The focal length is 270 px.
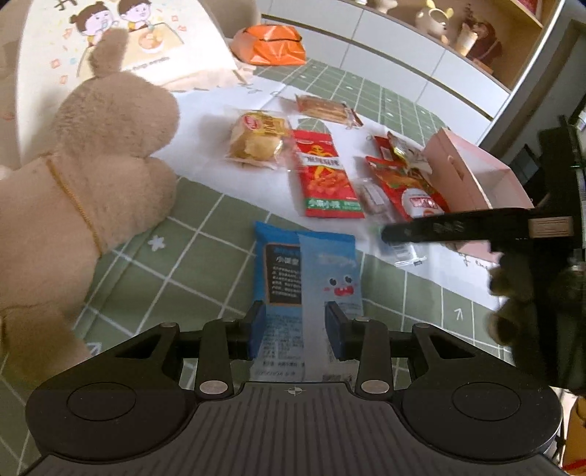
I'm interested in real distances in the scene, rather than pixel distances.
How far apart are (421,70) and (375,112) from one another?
2.951 ft

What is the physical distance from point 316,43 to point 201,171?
118.5 centimetres

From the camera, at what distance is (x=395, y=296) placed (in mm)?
232

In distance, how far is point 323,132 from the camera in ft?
1.171

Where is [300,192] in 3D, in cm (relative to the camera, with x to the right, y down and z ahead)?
(0.7, -5.0, 27.4)

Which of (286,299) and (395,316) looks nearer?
(286,299)

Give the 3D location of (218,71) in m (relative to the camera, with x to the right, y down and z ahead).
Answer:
(-0.119, -0.271, 0.366)

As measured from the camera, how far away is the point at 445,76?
97.7cm

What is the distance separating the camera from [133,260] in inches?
7.28

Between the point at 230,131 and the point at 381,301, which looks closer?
the point at 381,301

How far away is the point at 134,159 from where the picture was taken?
0.516ft

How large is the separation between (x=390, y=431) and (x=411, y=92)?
1.422 meters

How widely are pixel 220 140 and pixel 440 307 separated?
29.7 cm

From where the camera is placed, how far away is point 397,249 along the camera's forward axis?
0.261 meters

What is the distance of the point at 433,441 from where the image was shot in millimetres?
39

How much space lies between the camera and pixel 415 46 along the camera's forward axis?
92.1 centimetres

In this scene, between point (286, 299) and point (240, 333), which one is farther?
point (286, 299)
